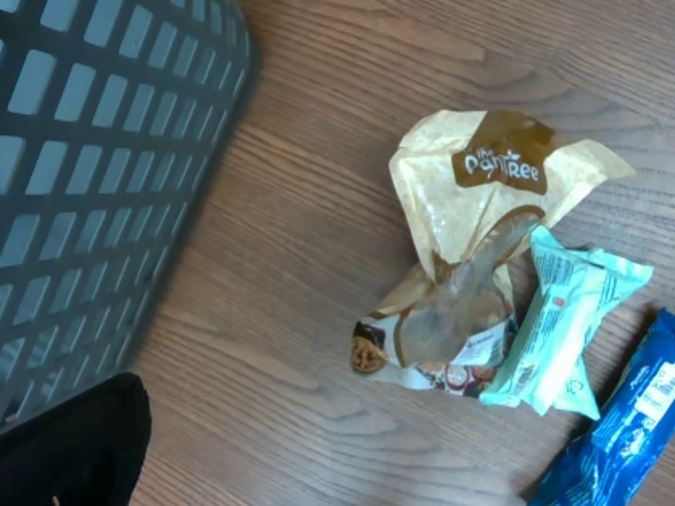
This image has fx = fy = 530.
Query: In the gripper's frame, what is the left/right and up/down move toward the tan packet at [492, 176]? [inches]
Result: 1.7 inches right, 1.6 inches down
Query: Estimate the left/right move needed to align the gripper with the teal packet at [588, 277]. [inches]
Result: 4.3 inches right
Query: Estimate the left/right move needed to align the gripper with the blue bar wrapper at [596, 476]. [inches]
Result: 4.6 inches right
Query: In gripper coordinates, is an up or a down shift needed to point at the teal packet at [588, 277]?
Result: down
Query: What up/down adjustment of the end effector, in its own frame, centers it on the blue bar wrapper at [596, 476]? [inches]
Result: 8.9 inches down
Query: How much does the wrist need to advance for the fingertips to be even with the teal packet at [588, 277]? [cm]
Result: 21.4 centimeters
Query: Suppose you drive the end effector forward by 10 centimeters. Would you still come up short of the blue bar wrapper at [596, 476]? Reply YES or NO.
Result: YES
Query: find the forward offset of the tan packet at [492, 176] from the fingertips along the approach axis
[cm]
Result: 22.2 centimeters
